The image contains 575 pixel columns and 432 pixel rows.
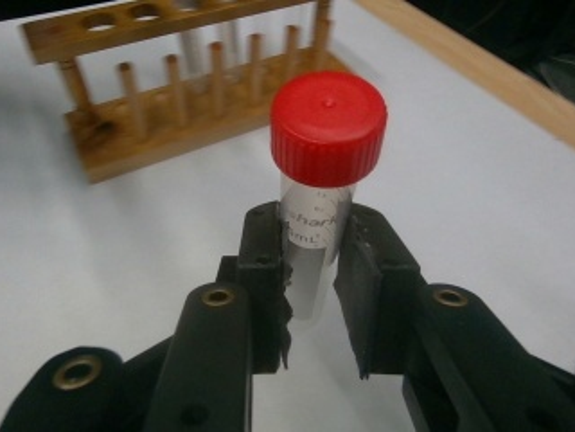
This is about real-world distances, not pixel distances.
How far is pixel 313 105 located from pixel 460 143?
0.978 ft

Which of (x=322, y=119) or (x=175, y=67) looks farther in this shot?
(x=175, y=67)

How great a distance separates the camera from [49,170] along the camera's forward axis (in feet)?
0.90

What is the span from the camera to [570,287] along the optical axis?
250 millimetres

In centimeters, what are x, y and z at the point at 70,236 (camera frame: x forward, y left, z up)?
(24.3, 13.8, -1.3)

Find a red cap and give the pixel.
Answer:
(327, 126)

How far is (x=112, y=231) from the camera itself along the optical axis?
248 millimetres

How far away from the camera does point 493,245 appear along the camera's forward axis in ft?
0.87

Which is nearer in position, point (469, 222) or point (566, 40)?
point (469, 222)

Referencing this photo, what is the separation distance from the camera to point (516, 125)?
1.136 feet

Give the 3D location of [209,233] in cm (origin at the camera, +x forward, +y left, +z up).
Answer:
(25.3, 5.1, -1.1)

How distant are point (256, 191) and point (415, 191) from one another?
0.12 meters

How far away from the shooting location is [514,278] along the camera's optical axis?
9.86 inches

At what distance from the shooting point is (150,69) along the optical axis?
0.36 metres

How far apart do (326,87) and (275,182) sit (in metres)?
0.21

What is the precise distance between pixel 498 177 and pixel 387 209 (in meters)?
0.10

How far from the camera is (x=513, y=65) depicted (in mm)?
1495

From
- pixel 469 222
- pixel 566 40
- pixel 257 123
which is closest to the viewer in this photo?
pixel 469 222
